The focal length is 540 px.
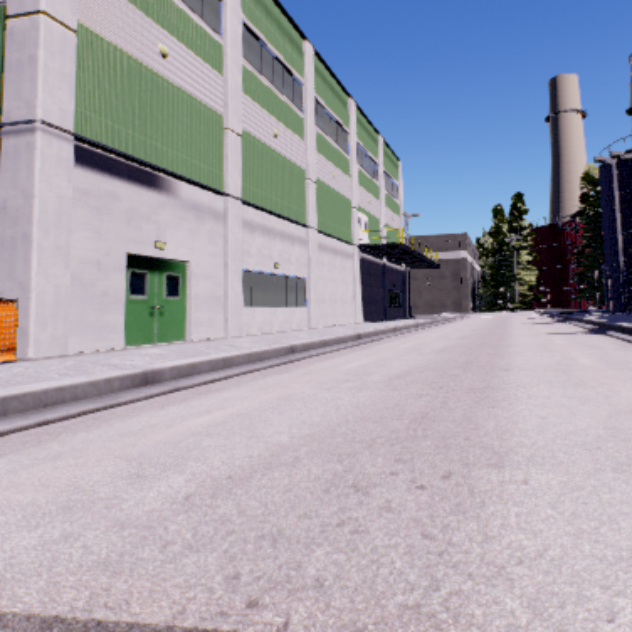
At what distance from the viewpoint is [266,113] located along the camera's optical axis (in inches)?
911

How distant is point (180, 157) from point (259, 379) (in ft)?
38.3

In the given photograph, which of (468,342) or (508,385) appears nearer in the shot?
(508,385)

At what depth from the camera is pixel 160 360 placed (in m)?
12.9

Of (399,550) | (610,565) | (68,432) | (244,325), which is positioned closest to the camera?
(610,565)

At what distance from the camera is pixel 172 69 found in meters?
17.0

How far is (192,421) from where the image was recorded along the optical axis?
5031 millimetres

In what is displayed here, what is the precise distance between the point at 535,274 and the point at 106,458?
241ft

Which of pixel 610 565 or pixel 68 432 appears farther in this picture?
pixel 68 432

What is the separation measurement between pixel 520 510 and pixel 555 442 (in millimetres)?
1224

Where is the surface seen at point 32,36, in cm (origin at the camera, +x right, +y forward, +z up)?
(-613, 1238, 622)

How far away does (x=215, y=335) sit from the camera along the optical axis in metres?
19.4

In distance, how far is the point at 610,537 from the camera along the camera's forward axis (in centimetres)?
200

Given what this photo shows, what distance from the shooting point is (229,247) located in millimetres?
19838

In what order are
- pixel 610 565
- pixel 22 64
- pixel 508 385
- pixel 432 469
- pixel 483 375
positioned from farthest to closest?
pixel 22 64 → pixel 483 375 → pixel 508 385 → pixel 432 469 → pixel 610 565

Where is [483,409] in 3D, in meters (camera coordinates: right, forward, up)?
(1.48, 4.66, -0.81)

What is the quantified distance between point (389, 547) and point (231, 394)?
461 cm

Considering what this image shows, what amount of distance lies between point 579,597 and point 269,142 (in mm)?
23550

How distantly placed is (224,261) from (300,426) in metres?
15.9

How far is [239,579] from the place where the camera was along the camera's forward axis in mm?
2008

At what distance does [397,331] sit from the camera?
2058 cm

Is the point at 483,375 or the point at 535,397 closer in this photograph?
the point at 535,397

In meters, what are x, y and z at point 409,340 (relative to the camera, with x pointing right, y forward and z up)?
(2.81, 15.82, -0.68)
